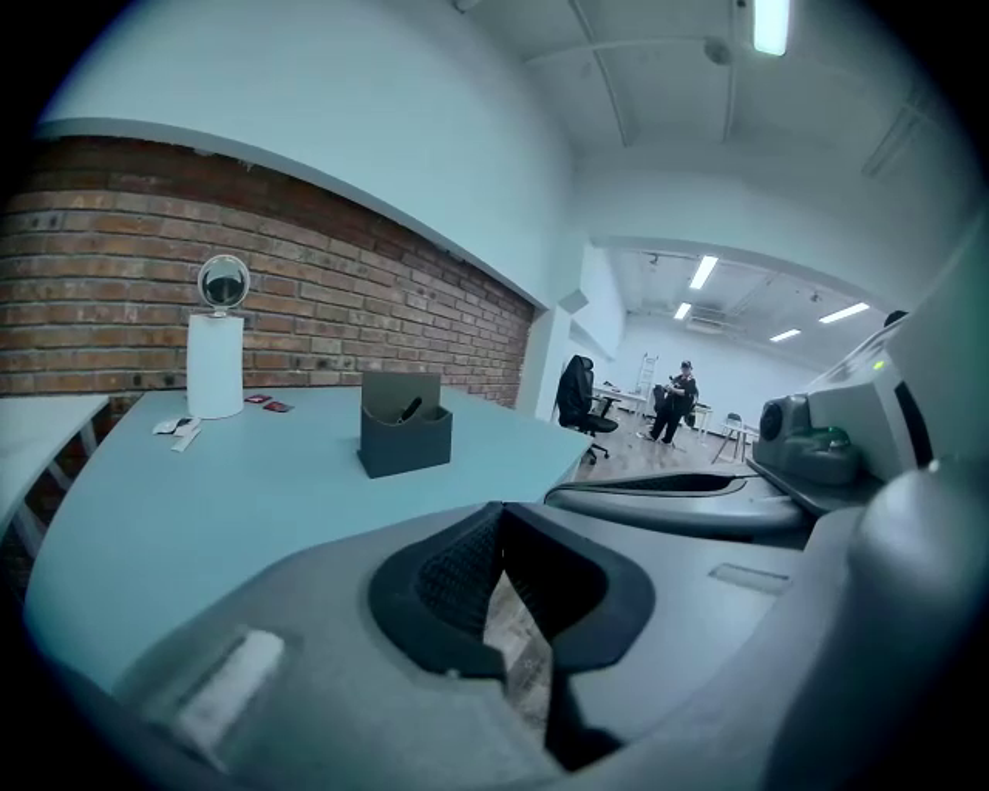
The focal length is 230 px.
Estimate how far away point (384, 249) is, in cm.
75.6
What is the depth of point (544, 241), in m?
1.471
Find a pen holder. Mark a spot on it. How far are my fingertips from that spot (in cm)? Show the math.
Where the fingertips would meet: pixel (512, 501), depth ~ 11.0 cm
Pen holder: pixel (404, 424), depth ~ 35.8 cm
Ahead = object depth - fingertip depth = 35.8 - 11.0 = 24.8 cm
Right of the fingertips ~ -15.6 cm
Down from the fingertips ~ -0.5 cm
Total distance = sqrt(ahead**2 + right**2 + down**2) = sqrt(24.8**2 + (-15.6)**2 + (-0.5)**2) = 29.3 cm
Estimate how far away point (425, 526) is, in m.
0.083
